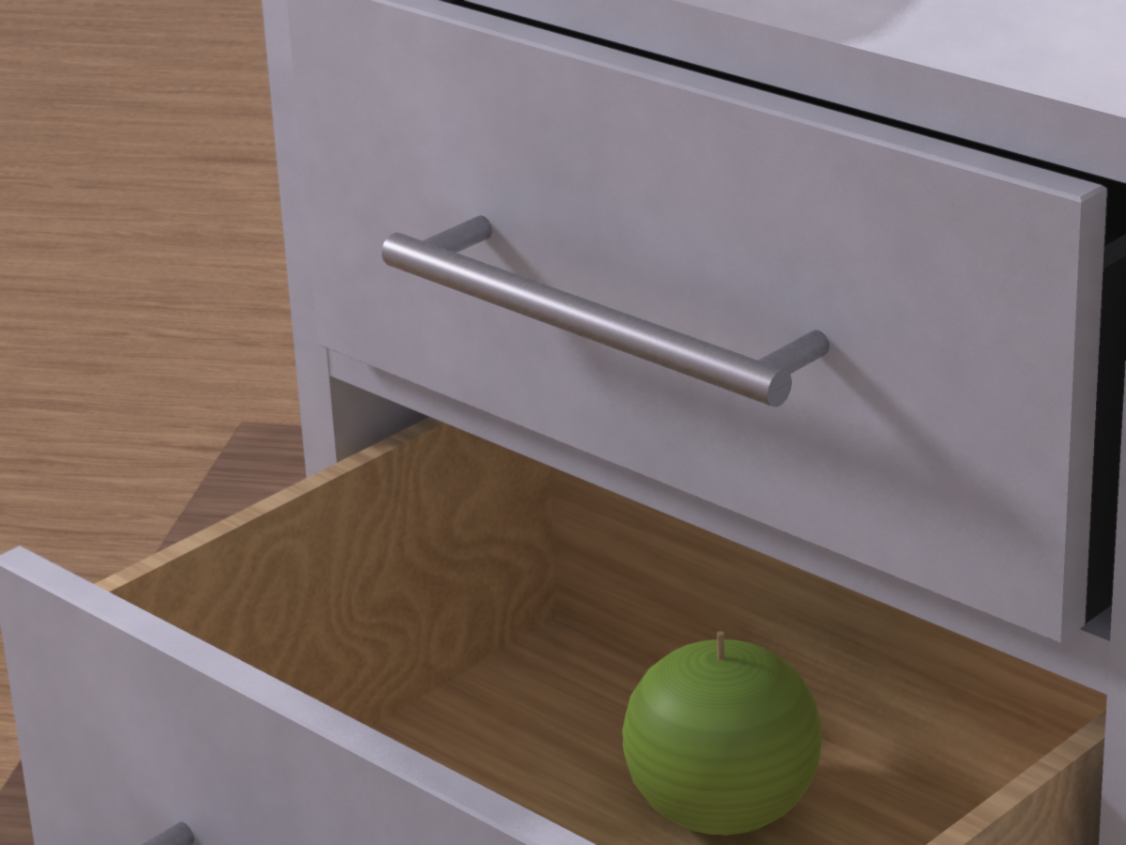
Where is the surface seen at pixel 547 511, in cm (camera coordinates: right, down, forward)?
(-0.6, 3.4, 109.9)

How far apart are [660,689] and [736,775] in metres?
0.040

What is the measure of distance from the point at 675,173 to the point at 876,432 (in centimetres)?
9.8

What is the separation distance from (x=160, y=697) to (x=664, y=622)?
265 mm

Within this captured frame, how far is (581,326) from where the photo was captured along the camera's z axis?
2.750 feet

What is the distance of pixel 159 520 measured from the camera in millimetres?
2988

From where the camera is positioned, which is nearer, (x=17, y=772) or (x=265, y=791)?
(x=265, y=791)

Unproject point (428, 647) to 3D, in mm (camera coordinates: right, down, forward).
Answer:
(-51, 85, 1070)

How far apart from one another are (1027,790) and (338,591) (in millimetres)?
301

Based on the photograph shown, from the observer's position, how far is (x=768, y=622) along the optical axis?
1038 mm

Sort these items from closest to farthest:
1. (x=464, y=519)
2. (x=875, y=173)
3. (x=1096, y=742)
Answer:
(x=875, y=173) → (x=1096, y=742) → (x=464, y=519)

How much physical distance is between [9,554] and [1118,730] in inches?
13.99

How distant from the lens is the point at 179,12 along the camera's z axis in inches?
175.42

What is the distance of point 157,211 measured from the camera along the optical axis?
373.9cm

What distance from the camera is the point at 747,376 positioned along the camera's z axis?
798 millimetres

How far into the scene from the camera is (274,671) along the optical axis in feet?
3.319

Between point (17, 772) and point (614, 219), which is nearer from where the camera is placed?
point (614, 219)

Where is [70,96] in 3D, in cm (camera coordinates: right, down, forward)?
(-71.9, -47.7, 414.1)

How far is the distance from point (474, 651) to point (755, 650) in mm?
151

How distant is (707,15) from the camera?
2.700ft

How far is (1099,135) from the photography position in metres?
0.741

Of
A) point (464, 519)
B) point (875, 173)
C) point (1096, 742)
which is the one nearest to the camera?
point (875, 173)

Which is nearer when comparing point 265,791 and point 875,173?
point 875,173
